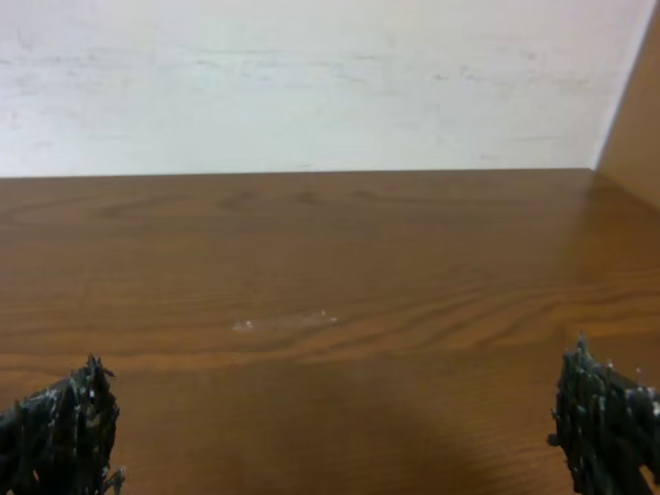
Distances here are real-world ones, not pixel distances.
### dist the point at (424, 99) to the point at (6, 52)?
Close to 49.7 cm.

### I'd like the distance from the camera to the point at (178, 278).
Its depth is about 40.0 cm.

### Give the depth of the point at (424, 99) relative to the camera.
The point at (424, 99) sits about 59.9 cm away.

### Looking at this photo, is the point at (98, 267) farther from the camera than the point at (6, 52)? (Y/N)
N

### Camera distance of the point at (618, 134)?
That's 66.3 cm.

### The point at (41, 424) further away than the point at (308, 294)? (Y/N)
N

### Compute the norm of the vector from the point at (178, 278) to the point at (98, 267).
Roughly 7.9 cm.

